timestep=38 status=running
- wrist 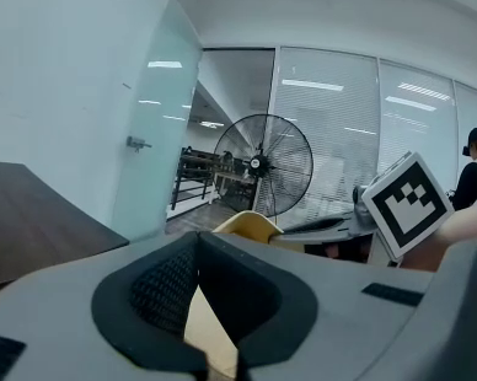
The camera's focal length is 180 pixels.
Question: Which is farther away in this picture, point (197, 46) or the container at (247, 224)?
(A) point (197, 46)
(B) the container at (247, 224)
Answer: A

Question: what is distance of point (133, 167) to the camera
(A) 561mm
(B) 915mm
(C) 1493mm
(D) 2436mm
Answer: C

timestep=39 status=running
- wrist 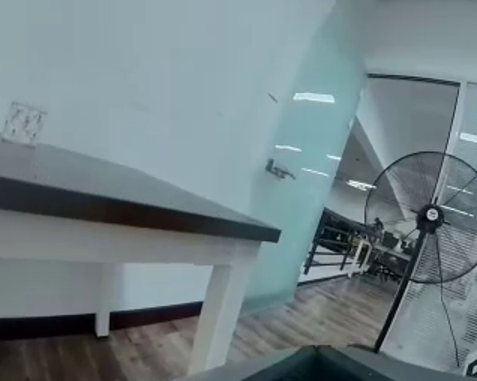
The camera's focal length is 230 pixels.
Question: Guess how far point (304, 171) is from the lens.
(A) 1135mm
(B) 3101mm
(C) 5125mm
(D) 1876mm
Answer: D

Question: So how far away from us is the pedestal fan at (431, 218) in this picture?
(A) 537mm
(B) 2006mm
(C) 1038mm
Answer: C

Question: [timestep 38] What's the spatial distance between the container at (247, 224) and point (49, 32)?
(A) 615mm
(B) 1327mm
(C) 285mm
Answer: B

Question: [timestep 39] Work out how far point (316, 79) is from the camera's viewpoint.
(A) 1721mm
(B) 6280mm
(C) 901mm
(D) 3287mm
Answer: A

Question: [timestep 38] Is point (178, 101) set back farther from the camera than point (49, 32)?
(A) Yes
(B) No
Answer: A

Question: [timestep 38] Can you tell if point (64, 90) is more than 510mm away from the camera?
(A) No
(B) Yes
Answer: B

